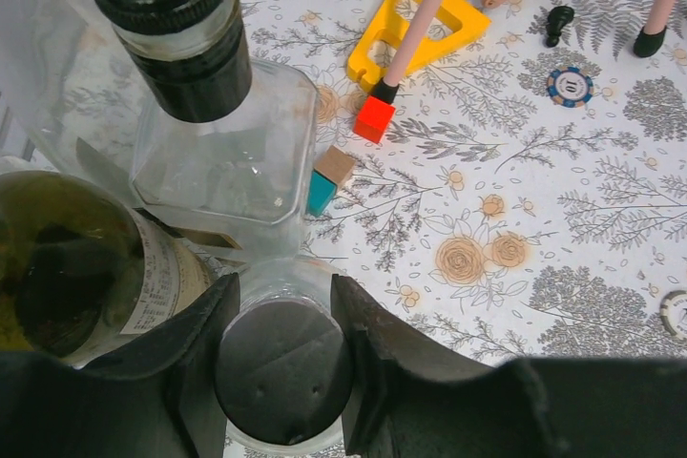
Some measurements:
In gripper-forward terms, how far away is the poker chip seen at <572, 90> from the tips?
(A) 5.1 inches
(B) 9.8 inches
B

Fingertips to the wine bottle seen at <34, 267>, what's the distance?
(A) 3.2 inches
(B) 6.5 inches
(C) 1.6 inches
A

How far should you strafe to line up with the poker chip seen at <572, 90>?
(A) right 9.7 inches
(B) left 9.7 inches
A

